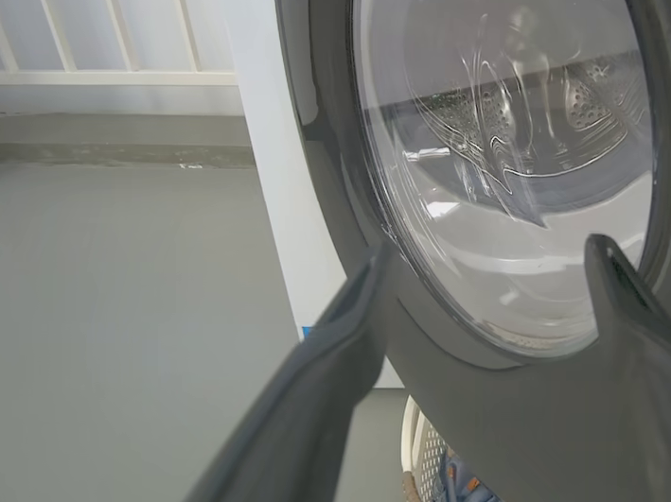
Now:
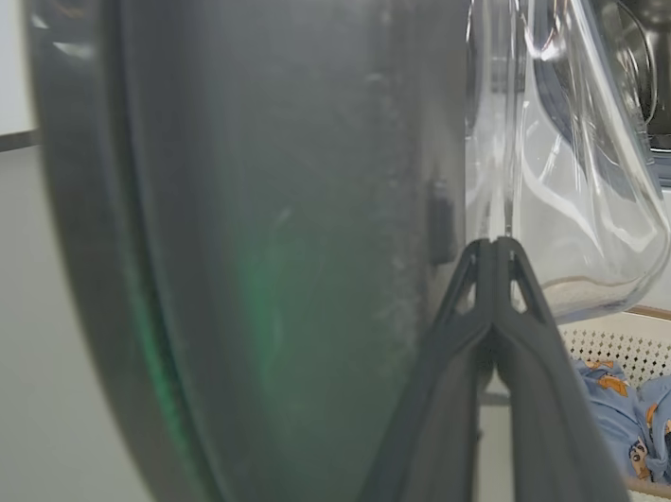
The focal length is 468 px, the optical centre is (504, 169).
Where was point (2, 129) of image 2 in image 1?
out of view
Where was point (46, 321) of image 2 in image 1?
out of view
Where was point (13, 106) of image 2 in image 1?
out of view
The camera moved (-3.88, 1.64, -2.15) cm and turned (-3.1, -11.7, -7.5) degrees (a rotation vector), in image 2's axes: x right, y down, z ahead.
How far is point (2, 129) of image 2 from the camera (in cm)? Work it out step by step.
In image 1: out of view, so can't triangulate
Depth ≈ 89.5 cm
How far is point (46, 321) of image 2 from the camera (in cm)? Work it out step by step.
In image 1: out of view, so can't triangulate
Depth ≈ 65.2 cm
